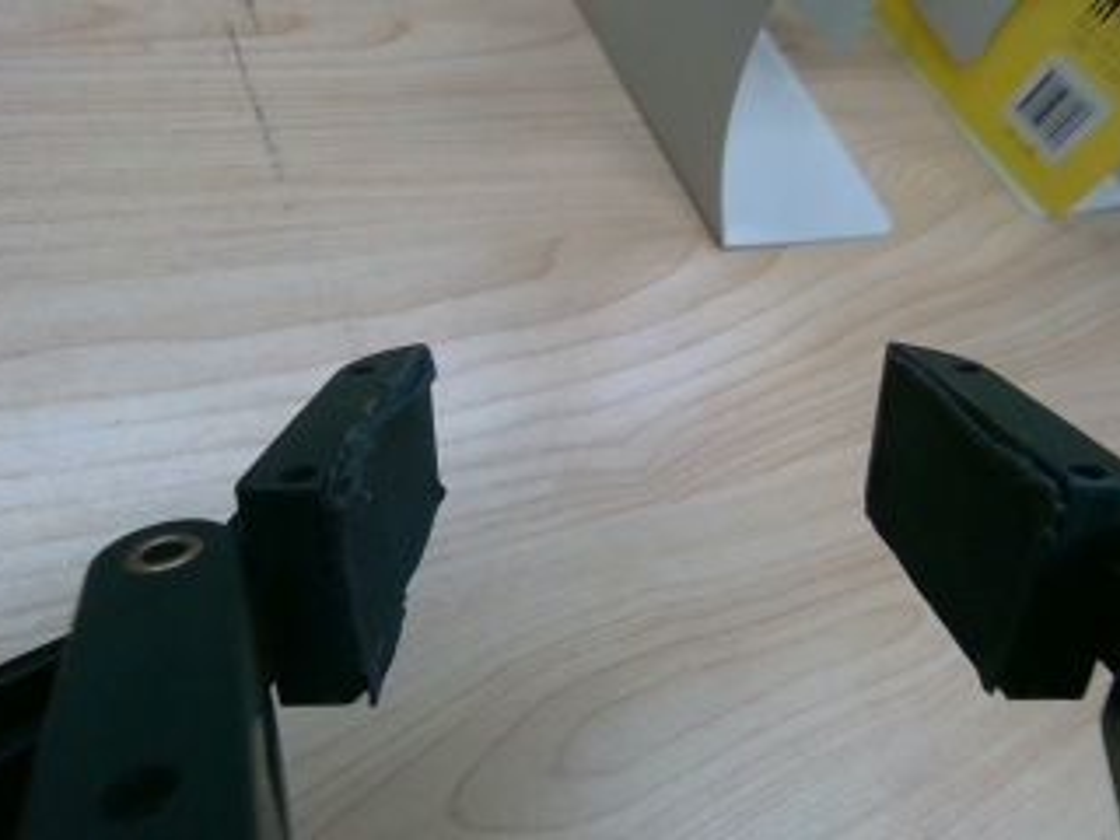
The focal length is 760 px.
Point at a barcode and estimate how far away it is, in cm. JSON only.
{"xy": [1055, 106], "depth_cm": 31.3}
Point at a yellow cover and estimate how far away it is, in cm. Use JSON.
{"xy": [1093, 64], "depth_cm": 29.9}
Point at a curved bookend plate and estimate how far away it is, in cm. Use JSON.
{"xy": [768, 173], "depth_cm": 27.2}
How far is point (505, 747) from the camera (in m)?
0.147
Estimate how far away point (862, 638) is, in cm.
18.6
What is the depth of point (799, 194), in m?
0.271
